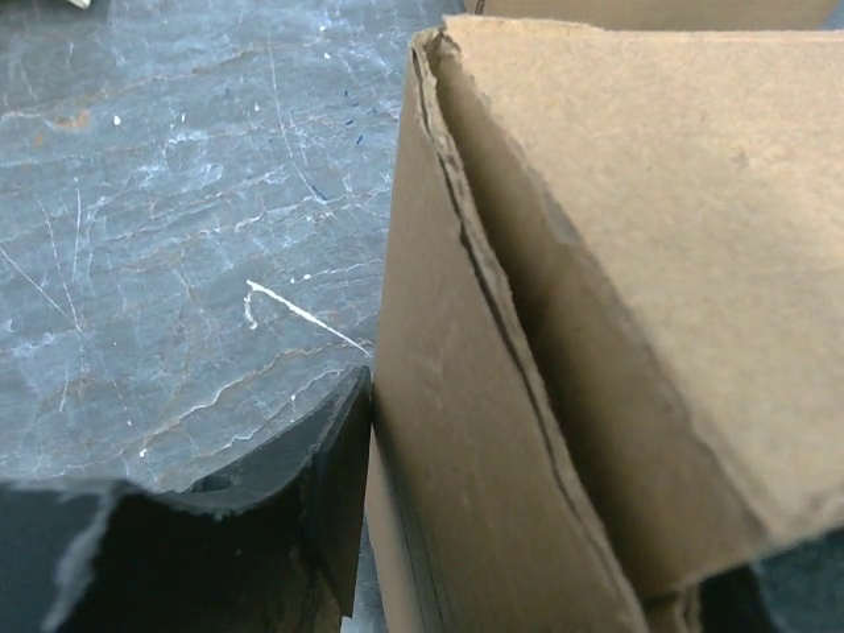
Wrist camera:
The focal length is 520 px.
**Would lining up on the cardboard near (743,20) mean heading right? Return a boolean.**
True

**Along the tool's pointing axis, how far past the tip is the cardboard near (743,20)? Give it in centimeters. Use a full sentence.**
Counting only the direction the gripper points, the cardboard near (743,20) is ahead of the jaw tips by 29.8cm.

